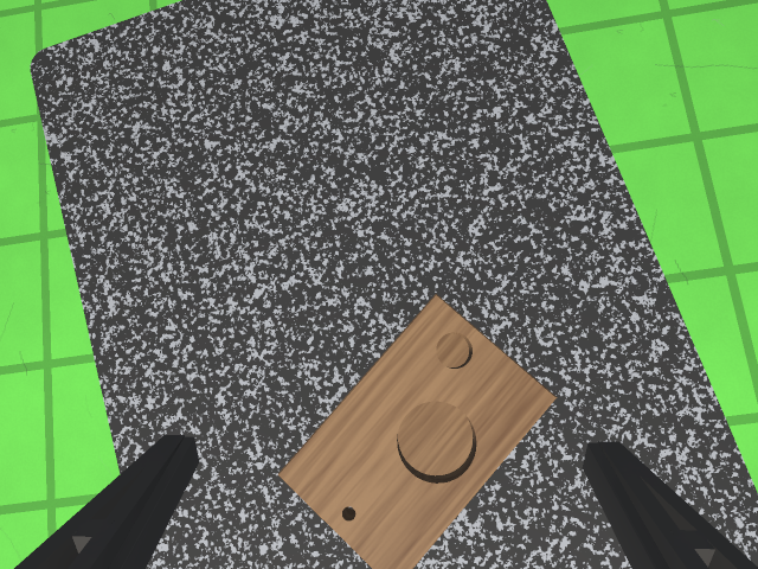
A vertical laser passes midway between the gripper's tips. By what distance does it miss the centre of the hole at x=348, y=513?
42 mm.
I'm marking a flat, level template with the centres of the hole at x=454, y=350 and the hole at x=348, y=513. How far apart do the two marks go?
69 mm.
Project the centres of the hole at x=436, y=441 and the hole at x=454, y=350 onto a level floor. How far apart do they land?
33 mm.
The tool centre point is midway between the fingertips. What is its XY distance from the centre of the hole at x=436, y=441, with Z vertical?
18 mm.
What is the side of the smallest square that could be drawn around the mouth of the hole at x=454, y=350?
13 mm.
